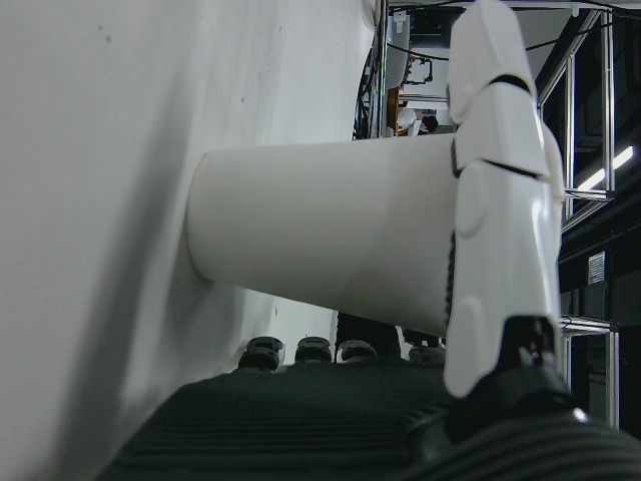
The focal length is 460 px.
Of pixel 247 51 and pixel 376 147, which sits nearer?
pixel 376 147

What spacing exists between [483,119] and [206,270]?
0.376 ft

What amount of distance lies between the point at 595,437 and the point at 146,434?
0.238ft

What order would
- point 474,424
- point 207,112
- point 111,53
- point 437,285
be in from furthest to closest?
point 207,112 → point 437,285 → point 111,53 → point 474,424

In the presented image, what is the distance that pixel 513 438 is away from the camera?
0.065m

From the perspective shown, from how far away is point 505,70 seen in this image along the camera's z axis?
97 mm

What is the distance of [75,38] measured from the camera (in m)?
0.103

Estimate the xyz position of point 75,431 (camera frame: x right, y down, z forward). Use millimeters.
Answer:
(-62, 47, 116)

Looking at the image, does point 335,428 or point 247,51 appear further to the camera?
point 247,51

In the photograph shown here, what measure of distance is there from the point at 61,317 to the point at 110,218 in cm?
2.8

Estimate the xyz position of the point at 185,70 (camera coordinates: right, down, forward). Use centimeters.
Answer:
(-4.5, -5.8, 15.4)

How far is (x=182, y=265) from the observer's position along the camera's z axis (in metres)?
0.165

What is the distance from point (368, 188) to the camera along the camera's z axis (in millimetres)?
147

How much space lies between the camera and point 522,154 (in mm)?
86

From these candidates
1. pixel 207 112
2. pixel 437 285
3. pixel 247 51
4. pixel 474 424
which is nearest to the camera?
pixel 474 424

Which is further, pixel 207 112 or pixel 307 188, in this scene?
pixel 207 112

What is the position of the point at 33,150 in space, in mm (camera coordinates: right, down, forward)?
(-59, -19, 95)

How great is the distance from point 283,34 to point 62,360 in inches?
8.50

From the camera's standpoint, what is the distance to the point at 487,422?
0.070m

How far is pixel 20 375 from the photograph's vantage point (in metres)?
0.098

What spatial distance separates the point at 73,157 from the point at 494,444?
103 millimetres

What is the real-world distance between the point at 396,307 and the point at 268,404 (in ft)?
0.239

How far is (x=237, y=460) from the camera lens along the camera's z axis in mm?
77
